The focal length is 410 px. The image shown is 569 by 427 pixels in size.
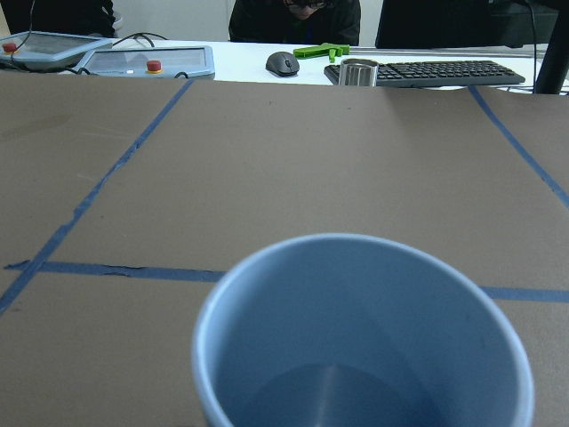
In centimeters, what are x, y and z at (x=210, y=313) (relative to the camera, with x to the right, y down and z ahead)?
(-2.0, 2.6, 10.7)

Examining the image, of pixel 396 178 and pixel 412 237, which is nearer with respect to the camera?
pixel 412 237

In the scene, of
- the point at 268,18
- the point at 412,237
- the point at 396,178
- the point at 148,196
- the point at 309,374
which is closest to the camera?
the point at 309,374

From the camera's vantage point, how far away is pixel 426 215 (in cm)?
33.3

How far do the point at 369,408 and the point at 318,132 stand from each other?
35.0cm

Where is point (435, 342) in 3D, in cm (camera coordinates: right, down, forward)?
(4.7, 4.1, 13.0)

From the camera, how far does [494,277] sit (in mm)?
275

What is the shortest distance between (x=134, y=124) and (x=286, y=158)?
192 mm

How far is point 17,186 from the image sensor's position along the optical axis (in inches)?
14.05

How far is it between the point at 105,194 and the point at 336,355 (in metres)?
0.267

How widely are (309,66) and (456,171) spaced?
0.719 meters

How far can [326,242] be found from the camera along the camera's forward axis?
5.17 inches

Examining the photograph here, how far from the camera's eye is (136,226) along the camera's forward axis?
0.314m

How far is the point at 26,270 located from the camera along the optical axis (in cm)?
27.1

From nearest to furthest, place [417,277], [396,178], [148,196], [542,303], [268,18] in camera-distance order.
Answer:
[417,277], [542,303], [148,196], [396,178], [268,18]

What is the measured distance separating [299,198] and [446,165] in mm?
160

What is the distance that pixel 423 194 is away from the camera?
360 mm

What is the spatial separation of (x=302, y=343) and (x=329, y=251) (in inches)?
1.68

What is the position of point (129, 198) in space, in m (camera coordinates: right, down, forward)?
(-0.131, -0.011, 0.345)

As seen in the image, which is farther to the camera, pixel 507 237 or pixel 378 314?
pixel 507 237

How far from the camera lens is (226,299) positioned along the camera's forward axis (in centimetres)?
11.6

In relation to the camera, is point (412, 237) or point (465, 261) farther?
point (412, 237)

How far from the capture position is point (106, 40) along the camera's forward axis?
1.077 m
